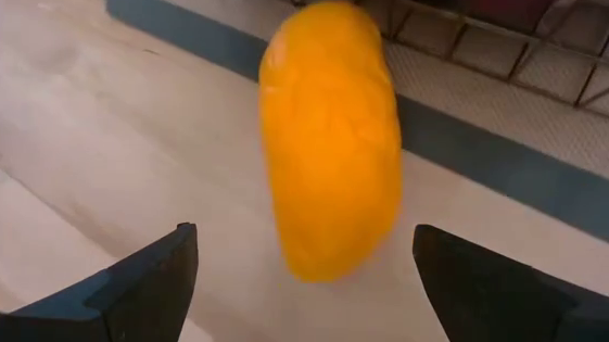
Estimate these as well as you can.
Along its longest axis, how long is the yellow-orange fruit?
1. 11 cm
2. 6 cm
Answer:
1
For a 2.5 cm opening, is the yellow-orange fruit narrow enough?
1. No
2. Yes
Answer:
1
